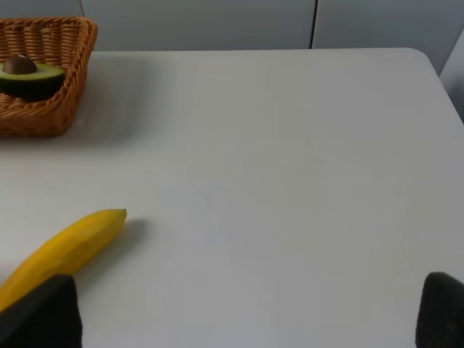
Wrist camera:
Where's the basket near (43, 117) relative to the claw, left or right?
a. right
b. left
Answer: b. left
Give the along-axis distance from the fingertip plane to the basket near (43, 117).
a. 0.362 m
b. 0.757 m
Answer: a. 0.362 m
